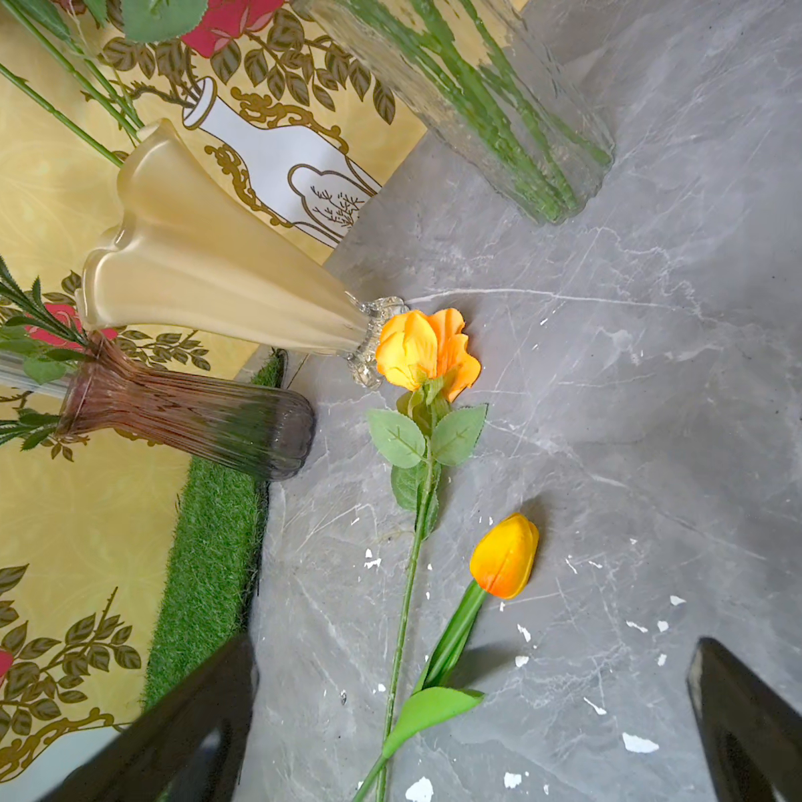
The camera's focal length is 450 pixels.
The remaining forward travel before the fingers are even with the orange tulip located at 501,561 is 12 cm.
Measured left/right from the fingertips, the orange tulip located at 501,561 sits 2 cm to the right.
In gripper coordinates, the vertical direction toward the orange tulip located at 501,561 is down.
